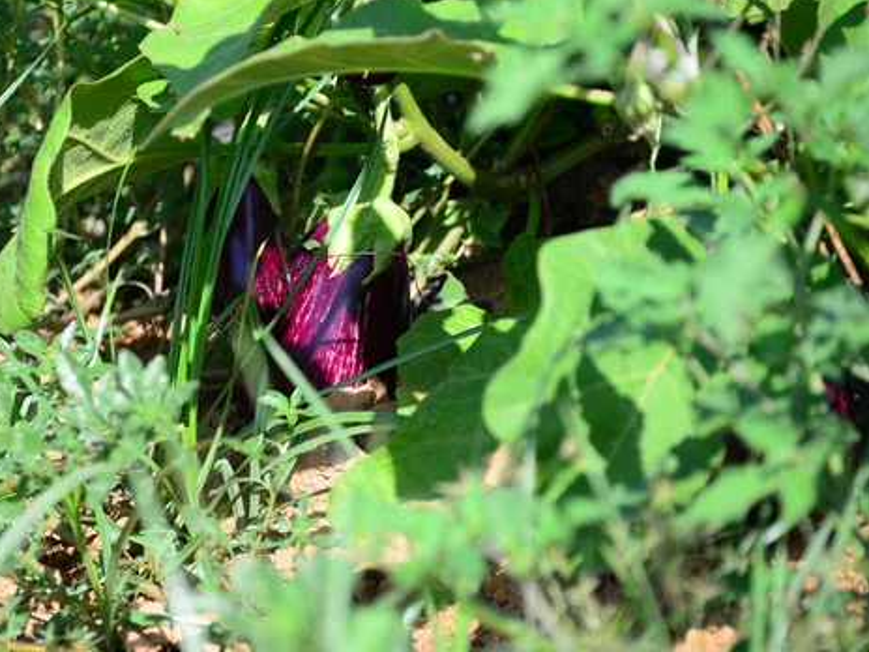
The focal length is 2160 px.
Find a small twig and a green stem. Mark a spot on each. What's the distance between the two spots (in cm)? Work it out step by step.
Small twig: at (843, 255), depth: about 117.7 cm
Green stem: at (433, 139), depth: about 131.0 cm
Difference in the image plane: about 22.7 cm
Depth difference = 131.0 - 117.7 = 13.3 cm
Total distance = sqrt(difference in the image plane^2 + depth difference^2) = sqrt(22.7^2 + 13.3^2) = 26.3 cm
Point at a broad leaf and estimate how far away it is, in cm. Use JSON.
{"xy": [358, 51], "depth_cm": 103.2}
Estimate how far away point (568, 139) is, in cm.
141.3
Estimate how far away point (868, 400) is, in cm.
110.2
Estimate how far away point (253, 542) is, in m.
1.165
